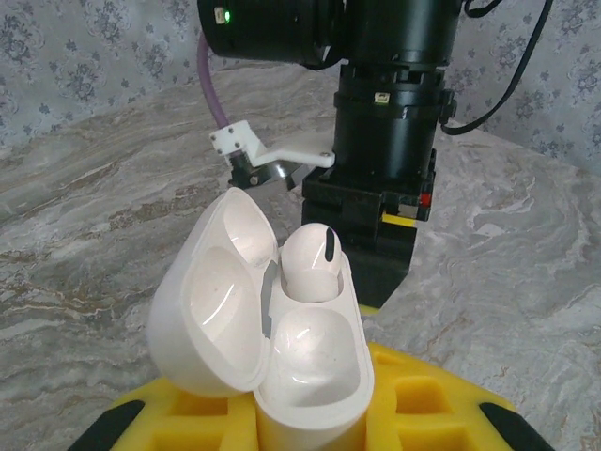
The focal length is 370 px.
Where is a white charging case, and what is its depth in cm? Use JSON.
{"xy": [228, 335], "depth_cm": 6.0}
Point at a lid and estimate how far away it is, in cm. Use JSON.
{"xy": [209, 323], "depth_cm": 5.8}
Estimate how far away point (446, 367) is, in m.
0.284
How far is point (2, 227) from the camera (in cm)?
34.0
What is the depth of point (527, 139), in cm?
61.6
